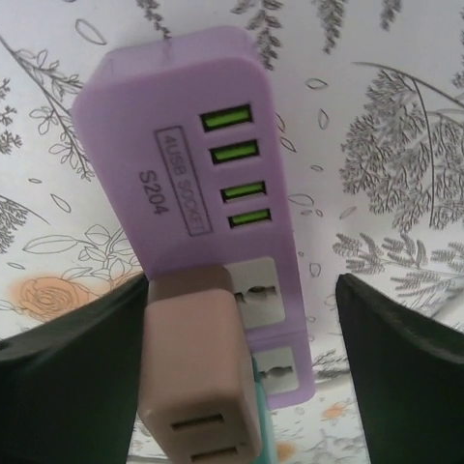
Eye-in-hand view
Prompt: Which side edge of the frame is the purple plastic socket block at <138, 108> closest to: right or left?
Response: Left.

Prompt: In photo terms, if a rope tied to the purple plastic socket block at <138, 108> is pulled rightwards, does the purple plastic socket block at <138, 108> move away from the centre or toward the centre?
Response: Toward the centre.

